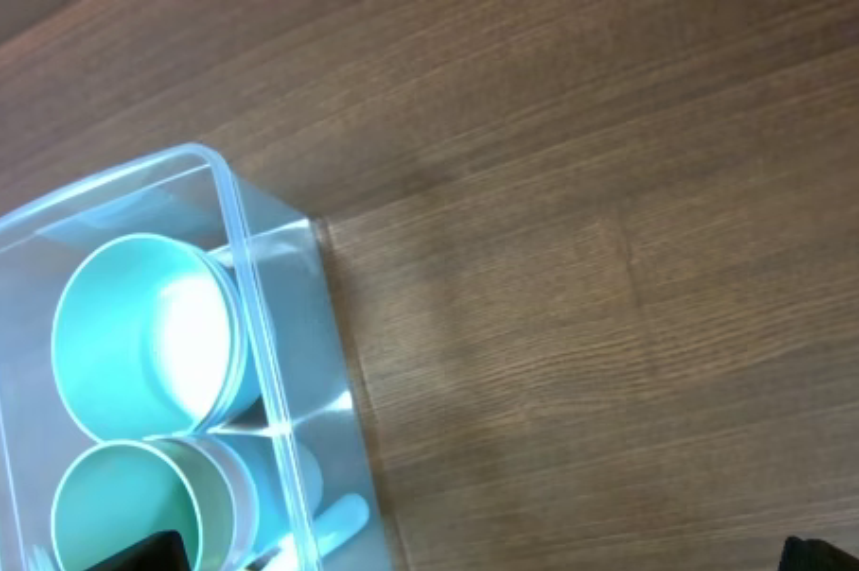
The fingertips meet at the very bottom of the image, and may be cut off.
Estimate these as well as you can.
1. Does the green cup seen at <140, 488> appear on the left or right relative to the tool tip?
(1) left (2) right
1
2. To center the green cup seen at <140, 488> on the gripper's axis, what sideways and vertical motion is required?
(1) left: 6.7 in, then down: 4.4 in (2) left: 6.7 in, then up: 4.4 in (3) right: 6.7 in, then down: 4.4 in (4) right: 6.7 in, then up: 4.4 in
1
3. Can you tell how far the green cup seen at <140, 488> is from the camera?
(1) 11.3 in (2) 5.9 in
1
